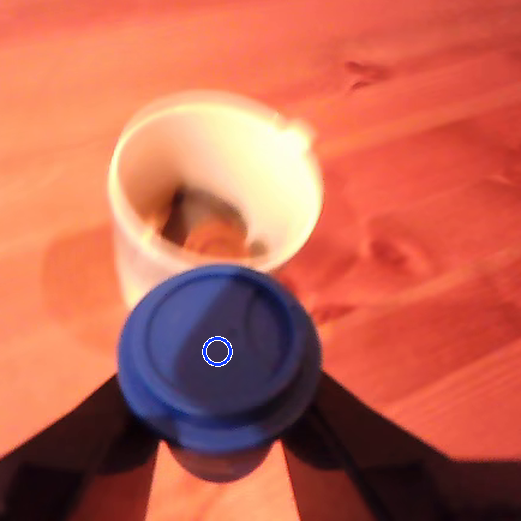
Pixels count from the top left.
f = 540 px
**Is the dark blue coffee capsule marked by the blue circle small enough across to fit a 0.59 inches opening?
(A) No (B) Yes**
A

